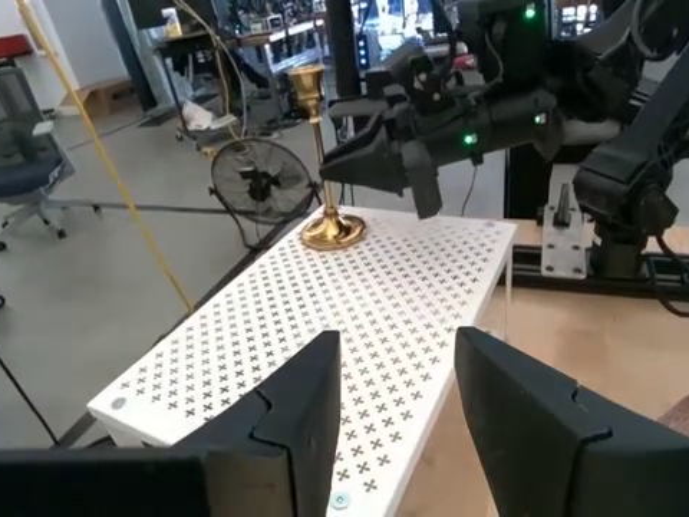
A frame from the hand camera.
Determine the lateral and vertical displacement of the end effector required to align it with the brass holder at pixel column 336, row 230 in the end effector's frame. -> 26mm to the left; 69mm down
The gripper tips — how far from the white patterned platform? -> roughly 265mm
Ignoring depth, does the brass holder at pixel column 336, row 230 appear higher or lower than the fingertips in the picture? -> Higher
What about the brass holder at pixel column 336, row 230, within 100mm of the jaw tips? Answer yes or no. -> No
